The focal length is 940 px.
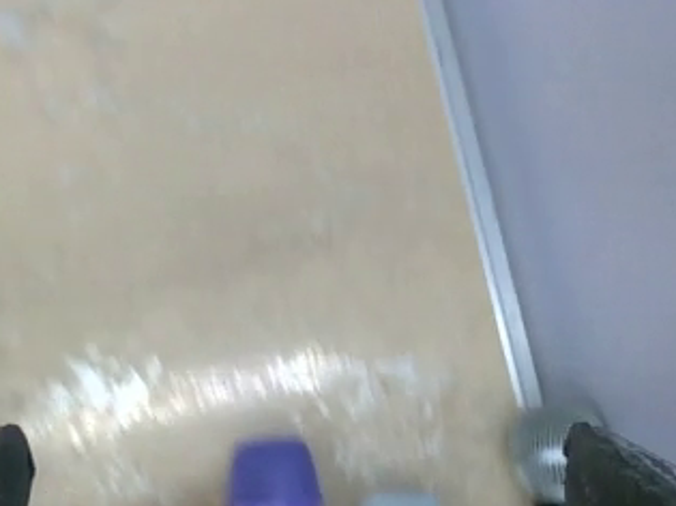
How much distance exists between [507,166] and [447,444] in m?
0.160

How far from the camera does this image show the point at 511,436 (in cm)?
51.1

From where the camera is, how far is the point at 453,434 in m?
0.508

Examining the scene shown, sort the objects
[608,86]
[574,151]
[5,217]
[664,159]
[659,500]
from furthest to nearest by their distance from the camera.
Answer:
1. [5,217]
2. [574,151]
3. [608,86]
4. [664,159]
5. [659,500]

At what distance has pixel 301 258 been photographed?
0.518 m

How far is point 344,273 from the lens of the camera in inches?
20.44

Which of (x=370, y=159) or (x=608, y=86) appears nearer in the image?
(x=608, y=86)

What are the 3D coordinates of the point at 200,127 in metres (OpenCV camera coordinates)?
(-0.077, -0.069, 0.527)

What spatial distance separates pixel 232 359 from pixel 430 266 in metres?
0.121

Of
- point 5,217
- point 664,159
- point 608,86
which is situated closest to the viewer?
point 664,159

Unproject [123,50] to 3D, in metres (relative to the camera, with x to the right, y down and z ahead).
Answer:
(-0.121, -0.113, 0.531)

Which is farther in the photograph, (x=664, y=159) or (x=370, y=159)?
(x=370, y=159)

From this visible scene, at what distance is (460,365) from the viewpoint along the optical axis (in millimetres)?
516

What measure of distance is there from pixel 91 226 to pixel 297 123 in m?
0.128

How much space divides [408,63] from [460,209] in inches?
3.54

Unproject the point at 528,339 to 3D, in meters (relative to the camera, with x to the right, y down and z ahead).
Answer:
(0.106, 0.049, 0.523)

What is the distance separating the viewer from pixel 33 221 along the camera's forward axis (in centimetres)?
50.5

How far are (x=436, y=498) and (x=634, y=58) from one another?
0.246m

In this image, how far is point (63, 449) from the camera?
482 millimetres

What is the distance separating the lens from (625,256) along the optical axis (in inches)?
16.80

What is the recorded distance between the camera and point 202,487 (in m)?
0.487

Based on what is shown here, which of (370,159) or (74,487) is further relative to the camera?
(370,159)

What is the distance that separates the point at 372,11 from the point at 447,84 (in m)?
0.060
